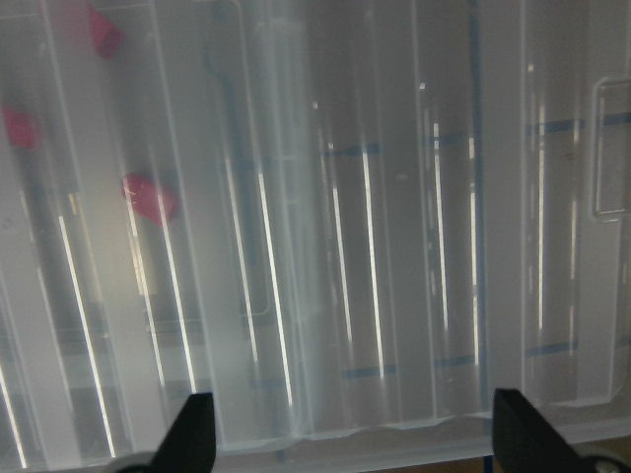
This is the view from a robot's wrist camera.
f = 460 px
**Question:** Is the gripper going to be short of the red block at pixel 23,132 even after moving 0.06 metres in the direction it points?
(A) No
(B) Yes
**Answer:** B

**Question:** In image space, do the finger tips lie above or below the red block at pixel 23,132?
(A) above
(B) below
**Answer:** B

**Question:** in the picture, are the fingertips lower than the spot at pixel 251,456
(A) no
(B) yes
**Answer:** A

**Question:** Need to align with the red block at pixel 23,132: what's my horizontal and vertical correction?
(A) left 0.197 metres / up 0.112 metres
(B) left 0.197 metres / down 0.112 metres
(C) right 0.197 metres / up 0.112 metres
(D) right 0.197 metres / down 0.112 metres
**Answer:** A

